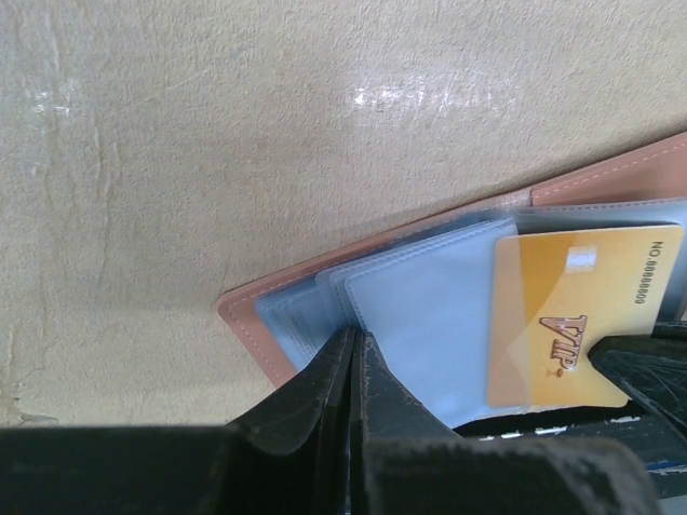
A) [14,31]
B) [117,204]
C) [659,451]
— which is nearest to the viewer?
[14,31]

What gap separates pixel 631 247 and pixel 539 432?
13.8 centimetres

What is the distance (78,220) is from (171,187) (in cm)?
2.6

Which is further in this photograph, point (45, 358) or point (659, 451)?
point (659, 451)

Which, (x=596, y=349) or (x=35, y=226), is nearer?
(x=35, y=226)

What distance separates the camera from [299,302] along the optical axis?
0.469 ft

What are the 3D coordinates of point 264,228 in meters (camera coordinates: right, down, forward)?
(-0.022, -0.008, 0.134)

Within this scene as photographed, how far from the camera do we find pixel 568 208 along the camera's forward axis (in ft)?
0.446

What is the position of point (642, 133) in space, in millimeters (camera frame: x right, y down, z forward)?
(89, -37, 130)

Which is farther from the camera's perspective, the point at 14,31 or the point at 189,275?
the point at 189,275

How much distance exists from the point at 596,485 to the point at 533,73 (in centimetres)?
11.1

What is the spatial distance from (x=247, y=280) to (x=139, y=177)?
4.3 cm

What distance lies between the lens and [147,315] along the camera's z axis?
14.9cm

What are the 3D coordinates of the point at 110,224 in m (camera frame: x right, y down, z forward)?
(-0.061, -0.009, 0.127)

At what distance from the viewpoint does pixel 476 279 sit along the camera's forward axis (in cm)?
14.3

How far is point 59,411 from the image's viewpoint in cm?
17.1

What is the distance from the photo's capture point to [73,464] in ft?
0.107

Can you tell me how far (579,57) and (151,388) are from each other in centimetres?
17.1

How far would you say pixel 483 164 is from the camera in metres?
0.130

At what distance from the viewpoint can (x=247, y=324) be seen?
15.6cm

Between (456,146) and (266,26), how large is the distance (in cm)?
5.7

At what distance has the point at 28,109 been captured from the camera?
4.18 inches

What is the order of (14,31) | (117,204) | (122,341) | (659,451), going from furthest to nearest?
(659,451)
(122,341)
(117,204)
(14,31)
